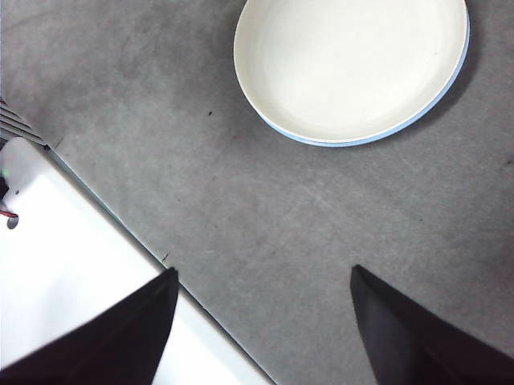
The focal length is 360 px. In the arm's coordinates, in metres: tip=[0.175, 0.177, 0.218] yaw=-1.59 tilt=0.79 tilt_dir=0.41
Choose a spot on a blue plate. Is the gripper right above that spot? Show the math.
Blue plate: at (377, 135)
Going straight down, the gripper lands at: (354, 300)
Gap right in the image ≈ 0.031 m
Gap up in the image ≈ 0.133 m
Image right, in the arm's axes = (cos(yaw), sin(yaw)) = (cos(-1.59), sin(-1.59)) = (-0.019, -1.000)
Image up, in the arm's axes = (-sin(yaw), cos(yaw)) = (1.000, -0.019)
Move = gap right · image right + gap up · image up = 0.031 · (-0.019, -1.000) + 0.133 · (1.000, -0.019) = (0.132, -0.034) m
Target = tip + move = (0.175, 0.177) + (0.132, -0.034) = (0.307, 0.143) m
Distance to move = √(0.132² + (-0.034)²) = 0.136 m
Lined up (within 0.02 m)? 0.136 ≥ 0.02, so no
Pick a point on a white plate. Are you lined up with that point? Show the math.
White plate: at (348, 64)
Going straight down, the gripper lands at: (354, 300)
Gap right in the image ≈ 0.012 m
Gap up in the image ≈ 0.212 m
Image right, in the arm's axes = (cos(yaw), sin(yaw)) = (cos(-1.59), sin(-1.59)) = (-0.019, -1.000)
Image up, in the arm's axes = (-sin(yaw), cos(yaw)) = (1.000, -0.019)
Move = gap right · image right + gap up · image up = 0.012 · (-0.019, -1.000) + 0.212 · (1.000, -0.019) = (0.212, -0.016) m
Target = tip + move = (0.175, 0.177) + (0.212, -0.016) = (0.387, 0.161) m
Distance to move = √(0.212² + (-0.016)²) = 0.213 m
Lined up (within 0.02 m)? 0.213 ≥ 0.02, so no
